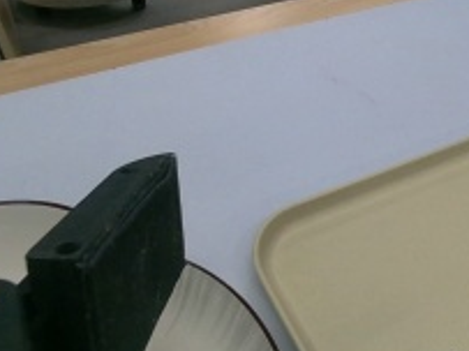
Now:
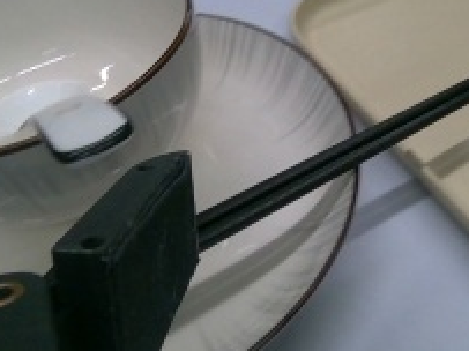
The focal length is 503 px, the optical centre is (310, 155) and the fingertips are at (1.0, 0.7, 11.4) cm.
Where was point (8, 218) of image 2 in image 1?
out of view
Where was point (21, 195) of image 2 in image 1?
out of view
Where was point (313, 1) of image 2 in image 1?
[280, 221]
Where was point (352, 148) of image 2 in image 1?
out of view
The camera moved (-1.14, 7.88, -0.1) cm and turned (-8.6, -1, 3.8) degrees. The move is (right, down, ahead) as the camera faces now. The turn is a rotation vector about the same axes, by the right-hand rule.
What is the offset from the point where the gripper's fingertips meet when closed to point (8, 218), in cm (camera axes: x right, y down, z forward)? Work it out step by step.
Same point in image 1: out of view, so can't triangulate
Depth ≈ 14.8 cm
Right of the camera = (x - centre x) * depth / focal length = (8 - 310) * 14.8 / 503 = -8.9 cm
Down from the camera = (y - centre y) * depth / focal length = (218 - 155) * 14.8 / 503 = 1.9 cm
From the fingertips = (right, down, depth) - fingertips = (-8.9, 1.9, 14.8) - (1.0, 0.7, 11.4) = (-9.9, 1.2, 3.4) cm
Between the fingers? no
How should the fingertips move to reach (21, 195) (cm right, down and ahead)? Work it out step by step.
Same point in image 1: out of view, so can't triangulate
Depth ≈ 13.8 cm
Right of the camera = (x - centre x) * depth / focal length = (21 - 310) * 13.8 / 503 = -7.9 cm
Down from the camera = (y - centre y) * depth / focal length = (195 - 155) * 13.8 / 503 = 1.1 cm
From the fingertips = (right, down, depth) - fingertips = (-7.9, 1.1, 13.8) - (1.0, 0.7, 11.4) = (-8.9, 0.4, 2.4) cm
Between the fingers? no
